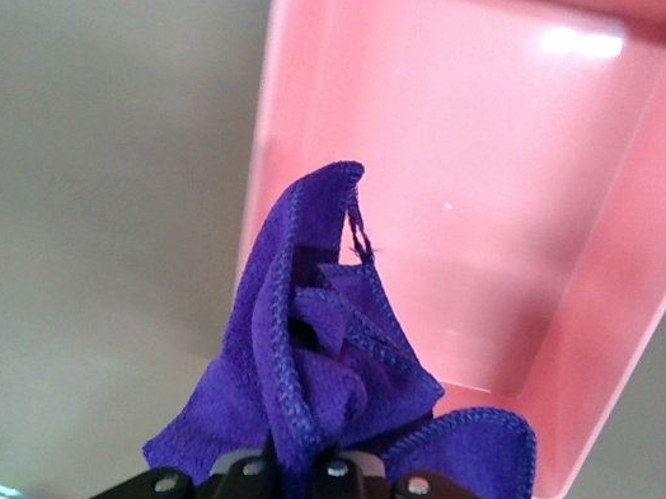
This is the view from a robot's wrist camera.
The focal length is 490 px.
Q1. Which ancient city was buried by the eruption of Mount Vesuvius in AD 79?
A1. The Roman city of Pompeii was buried by the eruption.

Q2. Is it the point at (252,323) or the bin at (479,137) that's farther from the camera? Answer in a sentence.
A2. As for the point at (252,323) and the bin at (479,137), the farther away is the bin at (479,137).

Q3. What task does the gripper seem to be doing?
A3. Moving a cloth into or out of a bin

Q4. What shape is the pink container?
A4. Rectangular

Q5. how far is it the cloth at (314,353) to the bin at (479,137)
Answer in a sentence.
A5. The real-world distance between the cloth at (314,353) and the bin at (479,137) is approximately 251 mm.

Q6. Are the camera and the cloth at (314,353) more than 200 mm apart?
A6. Nope.

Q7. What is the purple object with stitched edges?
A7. It is a soft cloth, like a small towel.

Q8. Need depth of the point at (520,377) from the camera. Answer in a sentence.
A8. The point at (520,377) lies at roughly 406 mm from the camera.

